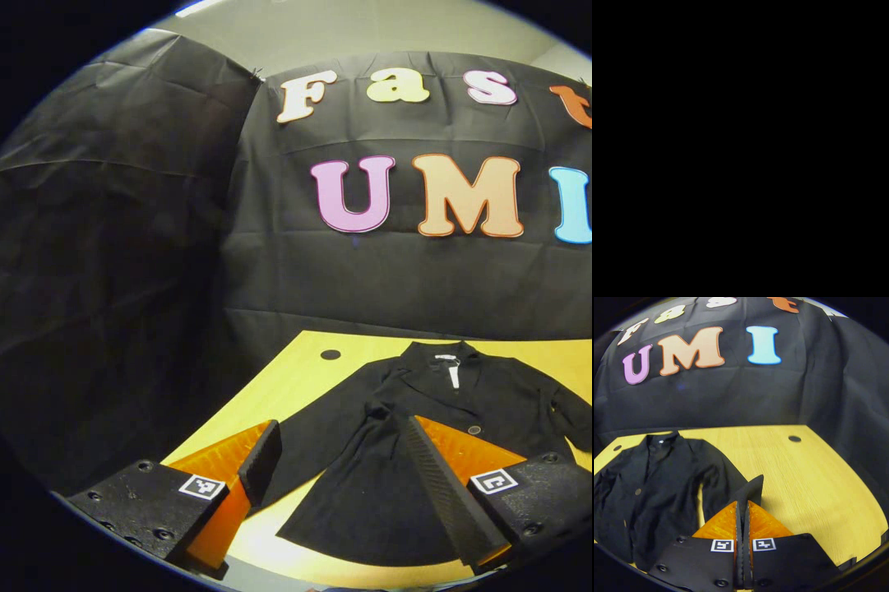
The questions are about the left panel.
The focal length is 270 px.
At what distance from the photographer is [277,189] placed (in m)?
0.899

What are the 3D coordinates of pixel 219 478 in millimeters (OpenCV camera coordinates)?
(-34, 80, 75)

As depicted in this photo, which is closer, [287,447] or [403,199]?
[287,447]

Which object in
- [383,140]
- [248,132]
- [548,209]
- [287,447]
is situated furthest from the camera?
[248,132]

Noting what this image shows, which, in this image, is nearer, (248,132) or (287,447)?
(287,447)

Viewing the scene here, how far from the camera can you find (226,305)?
1019 millimetres

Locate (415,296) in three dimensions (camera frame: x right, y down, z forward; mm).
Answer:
(372, -2, 753)

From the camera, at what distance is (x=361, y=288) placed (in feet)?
2.745

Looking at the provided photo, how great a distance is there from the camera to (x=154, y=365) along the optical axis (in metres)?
0.629

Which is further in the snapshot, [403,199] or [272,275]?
[272,275]

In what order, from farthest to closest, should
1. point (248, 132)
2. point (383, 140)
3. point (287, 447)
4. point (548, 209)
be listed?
1. point (248, 132)
2. point (383, 140)
3. point (548, 209)
4. point (287, 447)

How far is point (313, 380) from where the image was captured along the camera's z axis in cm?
50.5

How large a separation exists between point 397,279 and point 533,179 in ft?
1.968

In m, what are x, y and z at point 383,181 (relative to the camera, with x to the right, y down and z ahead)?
(0.259, -0.415, 0.715)

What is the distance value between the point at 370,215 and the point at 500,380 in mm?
655

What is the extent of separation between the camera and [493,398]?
326 millimetres

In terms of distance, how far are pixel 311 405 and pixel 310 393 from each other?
0.040m

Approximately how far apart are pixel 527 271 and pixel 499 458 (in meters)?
0.785

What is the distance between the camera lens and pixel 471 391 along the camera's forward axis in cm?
37.0

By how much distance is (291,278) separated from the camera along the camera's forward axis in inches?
36.68

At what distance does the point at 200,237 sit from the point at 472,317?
0.945 meters

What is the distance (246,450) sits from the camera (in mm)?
99

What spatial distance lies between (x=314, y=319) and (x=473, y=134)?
2.999 ft
